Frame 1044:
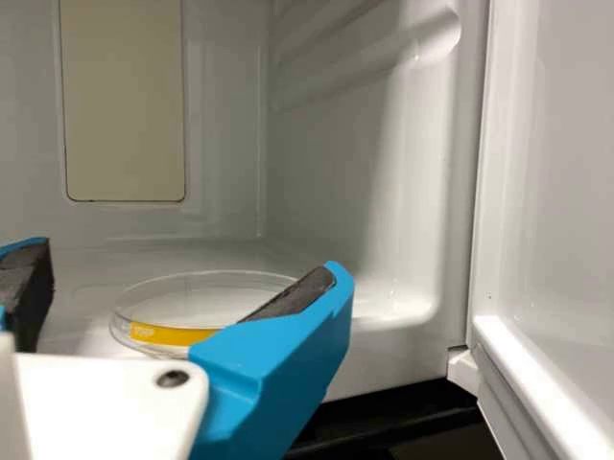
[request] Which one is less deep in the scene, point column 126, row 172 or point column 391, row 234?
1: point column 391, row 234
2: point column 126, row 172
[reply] 1
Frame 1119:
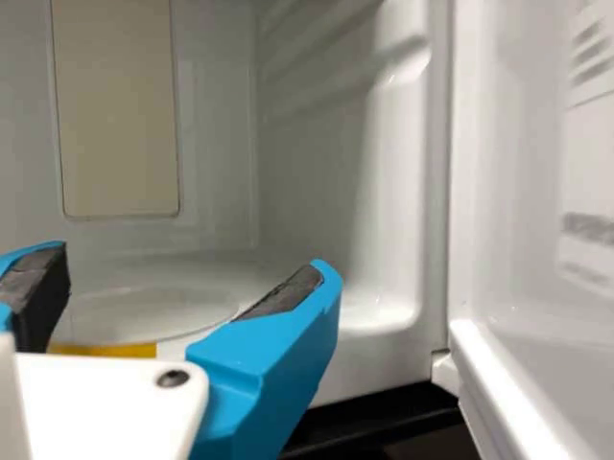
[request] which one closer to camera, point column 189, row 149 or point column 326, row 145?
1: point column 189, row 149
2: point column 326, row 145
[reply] 2
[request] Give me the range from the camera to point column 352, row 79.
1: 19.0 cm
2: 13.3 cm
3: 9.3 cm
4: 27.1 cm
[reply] 4
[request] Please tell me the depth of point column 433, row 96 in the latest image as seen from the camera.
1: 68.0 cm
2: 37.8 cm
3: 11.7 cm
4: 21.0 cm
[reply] 4
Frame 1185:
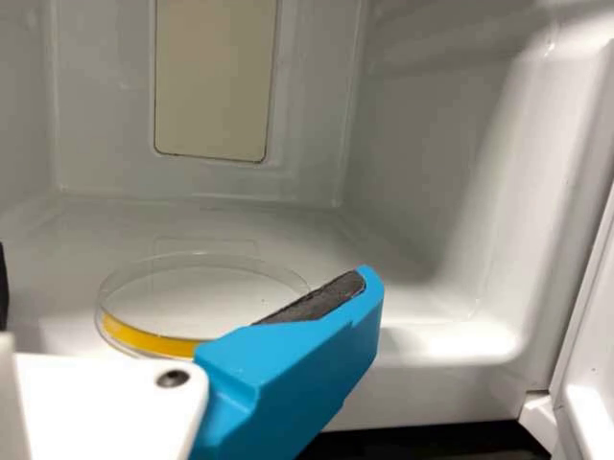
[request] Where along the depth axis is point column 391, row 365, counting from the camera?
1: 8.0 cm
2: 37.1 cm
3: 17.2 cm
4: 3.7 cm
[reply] 3
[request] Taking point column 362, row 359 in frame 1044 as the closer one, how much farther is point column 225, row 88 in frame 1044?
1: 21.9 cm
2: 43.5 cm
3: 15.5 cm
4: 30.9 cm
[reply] 1
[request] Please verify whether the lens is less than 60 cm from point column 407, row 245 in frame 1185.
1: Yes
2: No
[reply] 1
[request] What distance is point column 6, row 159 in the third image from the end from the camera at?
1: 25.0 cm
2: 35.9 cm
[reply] 2
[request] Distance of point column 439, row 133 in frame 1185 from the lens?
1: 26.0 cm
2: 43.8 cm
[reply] 1
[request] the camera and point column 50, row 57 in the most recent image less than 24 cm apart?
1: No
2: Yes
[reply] 1
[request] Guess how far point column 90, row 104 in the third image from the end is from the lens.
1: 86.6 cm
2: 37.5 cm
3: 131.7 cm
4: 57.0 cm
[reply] 2
